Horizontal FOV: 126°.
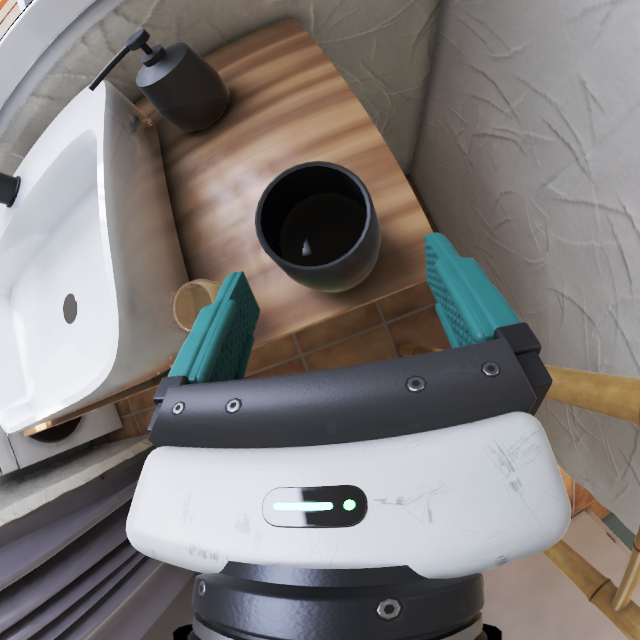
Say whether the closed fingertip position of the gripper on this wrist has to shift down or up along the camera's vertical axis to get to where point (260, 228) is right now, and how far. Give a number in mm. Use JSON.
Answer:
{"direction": "up", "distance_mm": 36}

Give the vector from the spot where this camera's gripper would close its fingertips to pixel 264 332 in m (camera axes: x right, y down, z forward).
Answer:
(-0.065, 0.037, 0.143)

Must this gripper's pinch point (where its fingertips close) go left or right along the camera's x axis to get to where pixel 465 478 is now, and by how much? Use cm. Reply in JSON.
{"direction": "right", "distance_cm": 1.6}

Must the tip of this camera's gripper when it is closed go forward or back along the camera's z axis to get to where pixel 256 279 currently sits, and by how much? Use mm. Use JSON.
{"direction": "forward", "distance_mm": 144}

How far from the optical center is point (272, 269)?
0.29 m

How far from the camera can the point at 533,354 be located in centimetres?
6.6

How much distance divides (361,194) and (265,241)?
7.4 centimetres

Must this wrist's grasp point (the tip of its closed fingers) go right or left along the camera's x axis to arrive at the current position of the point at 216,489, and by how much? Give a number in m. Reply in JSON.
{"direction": "left", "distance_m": 0.029}

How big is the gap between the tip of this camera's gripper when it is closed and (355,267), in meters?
0.05

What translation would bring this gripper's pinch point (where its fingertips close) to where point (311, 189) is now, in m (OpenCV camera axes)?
(-0.015, -0.083, 0.072)

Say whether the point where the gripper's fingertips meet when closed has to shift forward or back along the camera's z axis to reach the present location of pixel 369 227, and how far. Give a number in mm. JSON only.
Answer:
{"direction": "forward", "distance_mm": 19}

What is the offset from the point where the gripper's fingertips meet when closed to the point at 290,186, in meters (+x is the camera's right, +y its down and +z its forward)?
(-0.030, -0.075, 0.049)

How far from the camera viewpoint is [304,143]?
11.18 inches

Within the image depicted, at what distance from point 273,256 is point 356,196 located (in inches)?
3.54

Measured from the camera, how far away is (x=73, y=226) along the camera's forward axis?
1.027 ft

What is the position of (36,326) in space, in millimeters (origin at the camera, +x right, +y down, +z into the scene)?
(-515, 12, 352)

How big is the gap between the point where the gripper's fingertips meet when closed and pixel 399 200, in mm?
166

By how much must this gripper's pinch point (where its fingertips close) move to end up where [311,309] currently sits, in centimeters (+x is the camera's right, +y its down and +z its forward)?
(-1.7, 1.4, 13.4)

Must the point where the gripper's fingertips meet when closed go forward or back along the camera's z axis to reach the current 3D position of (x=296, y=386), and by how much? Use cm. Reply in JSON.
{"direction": "back", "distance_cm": 8.4}

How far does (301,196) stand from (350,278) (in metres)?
0.09
